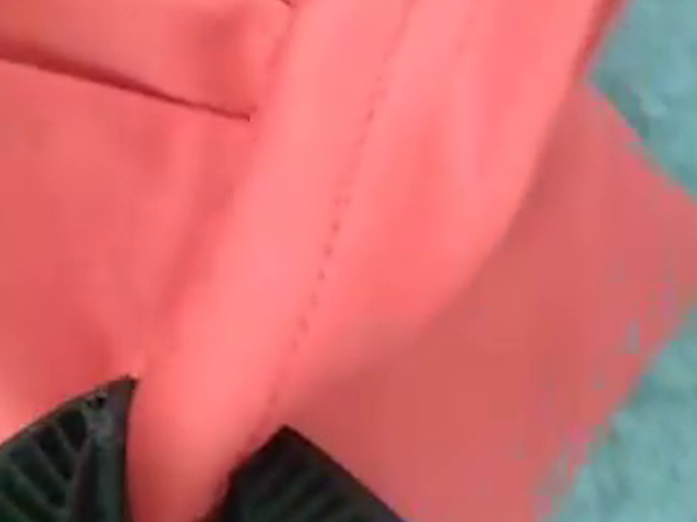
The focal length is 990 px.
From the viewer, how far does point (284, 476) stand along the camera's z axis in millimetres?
112

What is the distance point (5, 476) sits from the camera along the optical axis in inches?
4.17

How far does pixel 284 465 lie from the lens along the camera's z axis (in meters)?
0.114

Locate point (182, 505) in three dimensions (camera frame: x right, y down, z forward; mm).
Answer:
(-20, 30, 120)

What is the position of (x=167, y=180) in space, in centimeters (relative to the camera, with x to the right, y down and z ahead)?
(-3.2, -1.4, 17.2)

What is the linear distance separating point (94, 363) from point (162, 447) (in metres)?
0.060

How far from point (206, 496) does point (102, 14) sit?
8.5 cm

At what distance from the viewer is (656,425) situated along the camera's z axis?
217 millimetres

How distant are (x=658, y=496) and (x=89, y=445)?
14.5cm

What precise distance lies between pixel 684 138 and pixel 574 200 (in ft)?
0.111

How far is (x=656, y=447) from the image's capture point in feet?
0.715

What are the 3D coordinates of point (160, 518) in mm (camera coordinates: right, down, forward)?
(-23, 32, 121)

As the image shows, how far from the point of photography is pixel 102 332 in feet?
0.578

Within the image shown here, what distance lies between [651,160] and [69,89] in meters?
0.110

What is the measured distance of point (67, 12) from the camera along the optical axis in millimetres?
161

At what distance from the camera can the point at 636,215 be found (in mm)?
192

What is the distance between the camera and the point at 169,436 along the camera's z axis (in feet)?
0.394

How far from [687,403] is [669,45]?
74 mm
